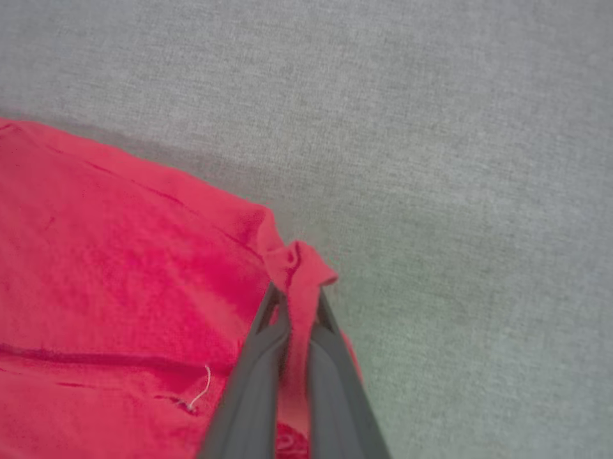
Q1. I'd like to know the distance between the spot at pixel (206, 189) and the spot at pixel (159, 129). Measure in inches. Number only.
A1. 2.0

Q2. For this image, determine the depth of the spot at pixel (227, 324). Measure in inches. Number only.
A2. 5.6

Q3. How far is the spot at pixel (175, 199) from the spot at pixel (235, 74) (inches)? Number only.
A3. 3.0

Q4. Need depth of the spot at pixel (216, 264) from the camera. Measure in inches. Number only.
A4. 5.8

